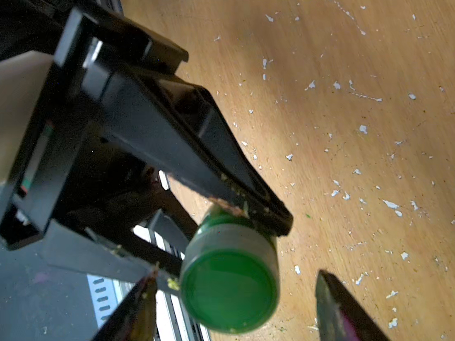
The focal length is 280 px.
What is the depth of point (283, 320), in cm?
29.6
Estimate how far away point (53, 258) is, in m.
0.11
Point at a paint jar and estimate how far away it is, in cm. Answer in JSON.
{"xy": [231, 270], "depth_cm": 8.8}
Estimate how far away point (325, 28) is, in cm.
29.8
